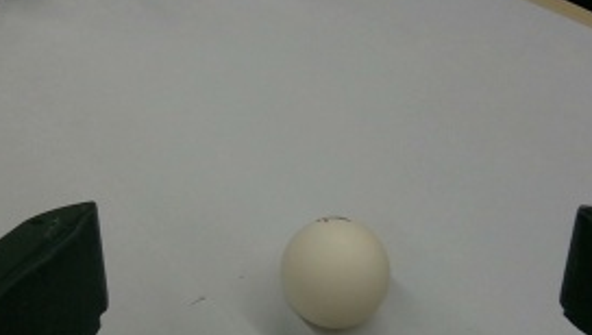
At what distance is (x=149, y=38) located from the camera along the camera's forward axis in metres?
0.305

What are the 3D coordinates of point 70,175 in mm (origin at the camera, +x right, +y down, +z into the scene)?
(-103, 4, 215)

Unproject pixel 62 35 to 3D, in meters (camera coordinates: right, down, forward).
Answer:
(-0.145, -0.082, 0.296)

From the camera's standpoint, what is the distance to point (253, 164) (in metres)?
0.232

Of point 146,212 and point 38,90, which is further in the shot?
point 38,90

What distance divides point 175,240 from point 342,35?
0.656 ft

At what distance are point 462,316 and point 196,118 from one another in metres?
0.161

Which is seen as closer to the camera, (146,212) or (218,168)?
(146,212)

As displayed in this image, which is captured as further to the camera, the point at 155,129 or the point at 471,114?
the point at 471,114

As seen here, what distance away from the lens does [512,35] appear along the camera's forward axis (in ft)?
1.169

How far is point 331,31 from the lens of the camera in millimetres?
335

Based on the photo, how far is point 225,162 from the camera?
232 millimetres

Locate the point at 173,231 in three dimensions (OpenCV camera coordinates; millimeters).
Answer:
(-52, 27, 199)

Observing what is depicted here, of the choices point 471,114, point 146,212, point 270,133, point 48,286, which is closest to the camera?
point 48,286

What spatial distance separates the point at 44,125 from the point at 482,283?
220 mm

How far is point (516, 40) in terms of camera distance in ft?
1.158

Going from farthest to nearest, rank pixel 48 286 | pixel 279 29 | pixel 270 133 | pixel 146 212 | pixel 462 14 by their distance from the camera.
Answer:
1. pixel 462 14
2. pixel 279 29
3. pixel 270 133
4. pixel 146 212
5. pixel 48 286

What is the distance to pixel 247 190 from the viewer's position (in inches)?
8.67

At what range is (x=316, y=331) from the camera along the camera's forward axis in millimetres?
173

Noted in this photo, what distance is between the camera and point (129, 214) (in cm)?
20.3

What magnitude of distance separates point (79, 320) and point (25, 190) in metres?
0.155

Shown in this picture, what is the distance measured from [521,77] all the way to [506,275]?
0.550 feet

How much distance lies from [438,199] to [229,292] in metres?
0.111
